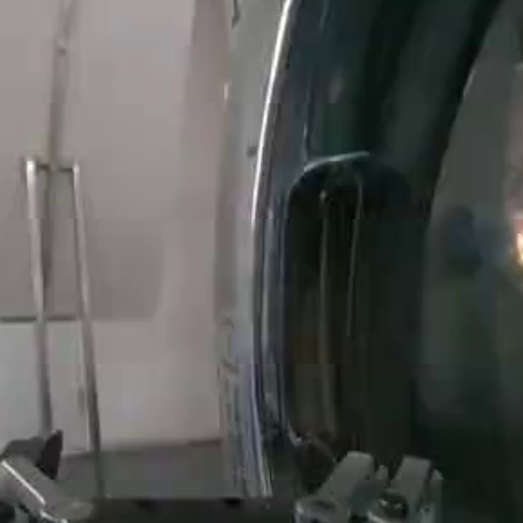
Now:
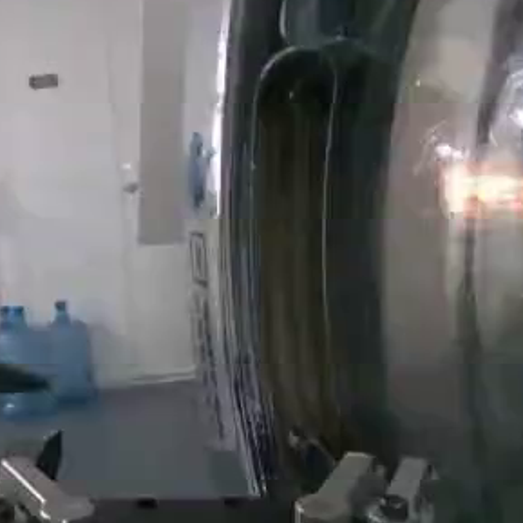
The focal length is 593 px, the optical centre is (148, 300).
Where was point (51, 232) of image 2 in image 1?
out of view
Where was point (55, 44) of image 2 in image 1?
out of view
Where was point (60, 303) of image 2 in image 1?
out of view
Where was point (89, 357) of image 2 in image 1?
out of view
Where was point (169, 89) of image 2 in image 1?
out of view
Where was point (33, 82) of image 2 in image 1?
out of view
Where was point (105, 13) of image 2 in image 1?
out of view
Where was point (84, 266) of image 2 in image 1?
out of view
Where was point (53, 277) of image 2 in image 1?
out of view
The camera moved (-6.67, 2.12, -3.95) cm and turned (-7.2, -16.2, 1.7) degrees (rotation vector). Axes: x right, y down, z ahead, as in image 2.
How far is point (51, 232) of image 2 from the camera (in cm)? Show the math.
In image 1: out of view, so can't triangulate
Depth ≈ 319.3 cm
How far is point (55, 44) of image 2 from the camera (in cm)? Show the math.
In image 1: out of view, so can't triangulate
Depth ≈ 312.2 cm
